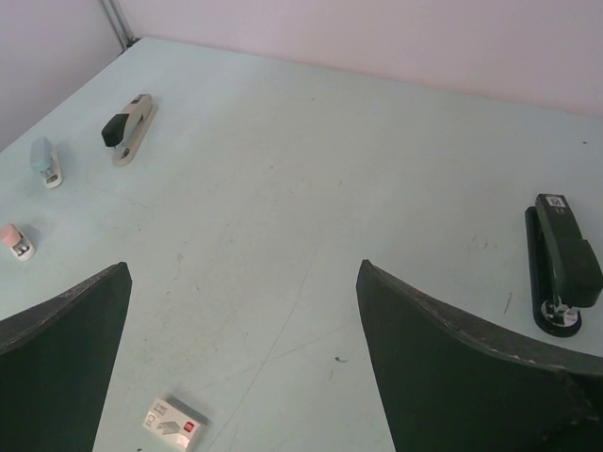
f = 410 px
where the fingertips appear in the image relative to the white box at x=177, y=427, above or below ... above
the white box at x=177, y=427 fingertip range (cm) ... 30.1
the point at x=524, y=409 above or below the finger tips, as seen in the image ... below
